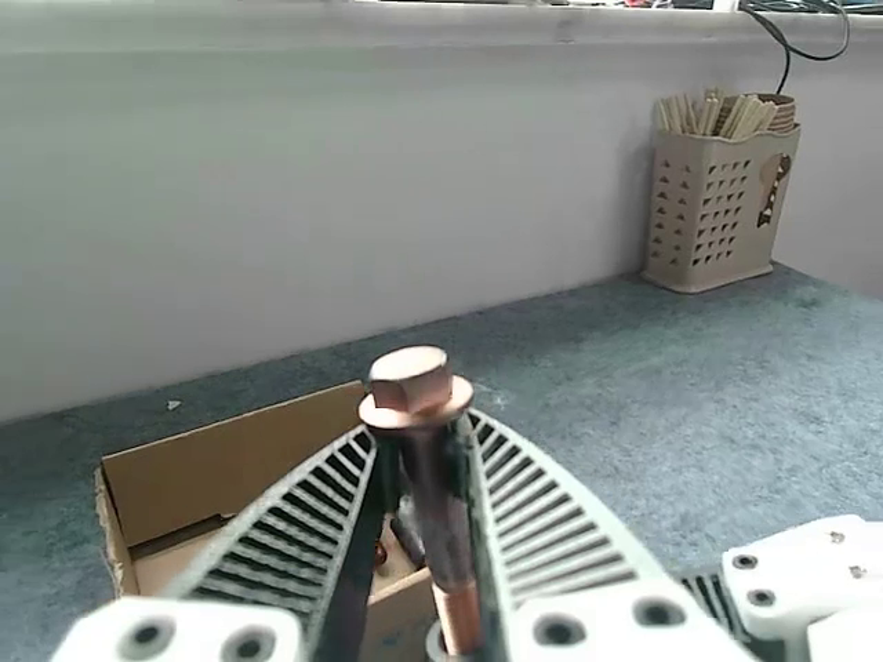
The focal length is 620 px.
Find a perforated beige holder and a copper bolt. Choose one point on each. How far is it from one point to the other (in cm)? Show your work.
Perforated beige holder: at (718, 193), depth ≈ 56.8 cm
Copper bolt: at (429, 483), depth ≈ 11.3 cm
Offset in the image plane ≈ 29.5 cm
Depth offset = 56.8 - 11.3 = 45.5 cm
Total distance = √(offset in the image plane² + depth offset²) = √(29.5² + 45.5²) = 54.2 cm
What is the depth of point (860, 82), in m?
0.654
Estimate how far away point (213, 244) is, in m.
0.455
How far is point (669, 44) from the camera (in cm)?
54.6
